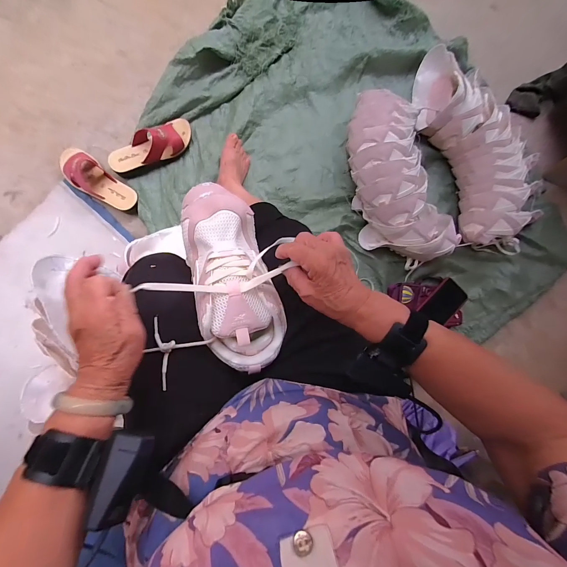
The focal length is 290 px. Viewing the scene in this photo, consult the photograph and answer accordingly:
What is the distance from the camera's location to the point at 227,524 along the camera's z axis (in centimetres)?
20.1

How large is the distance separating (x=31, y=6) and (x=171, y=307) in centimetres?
108.9

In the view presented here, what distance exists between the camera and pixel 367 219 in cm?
77.3

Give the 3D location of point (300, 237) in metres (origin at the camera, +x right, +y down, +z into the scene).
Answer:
(0.020, -0.053, 0.340)

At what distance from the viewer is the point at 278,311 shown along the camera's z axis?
1.262 ft

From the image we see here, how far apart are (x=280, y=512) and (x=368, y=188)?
0.683m

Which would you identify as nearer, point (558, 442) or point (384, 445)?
point (558, 442)

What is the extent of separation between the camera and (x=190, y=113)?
79.4 centimetres

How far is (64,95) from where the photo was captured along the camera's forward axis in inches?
30.77

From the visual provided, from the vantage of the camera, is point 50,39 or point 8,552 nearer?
point 8,552

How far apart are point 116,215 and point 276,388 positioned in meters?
0.658

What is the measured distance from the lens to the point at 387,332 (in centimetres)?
29.4

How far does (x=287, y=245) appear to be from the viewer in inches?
13.13

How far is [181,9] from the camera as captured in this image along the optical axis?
2.828 ft

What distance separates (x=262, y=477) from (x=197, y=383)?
8.10 inches

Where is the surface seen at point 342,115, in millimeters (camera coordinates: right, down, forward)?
(174, -497, 862)

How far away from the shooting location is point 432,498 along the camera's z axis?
0.641 feet

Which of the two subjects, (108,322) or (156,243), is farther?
(156,243)

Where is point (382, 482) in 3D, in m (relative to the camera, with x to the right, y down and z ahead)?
(0.072, 0.145, 0.212)

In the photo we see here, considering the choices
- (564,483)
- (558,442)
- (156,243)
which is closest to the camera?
(564,483)

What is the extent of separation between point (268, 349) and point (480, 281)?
716mm

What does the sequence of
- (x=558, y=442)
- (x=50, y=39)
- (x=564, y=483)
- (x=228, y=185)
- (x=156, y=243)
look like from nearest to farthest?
(x=564, y=483) → (x=558, y=442) → (x=156, y=243) → (x=228, y=185) → (x=50, y=39)

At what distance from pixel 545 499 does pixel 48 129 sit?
113.0 cm
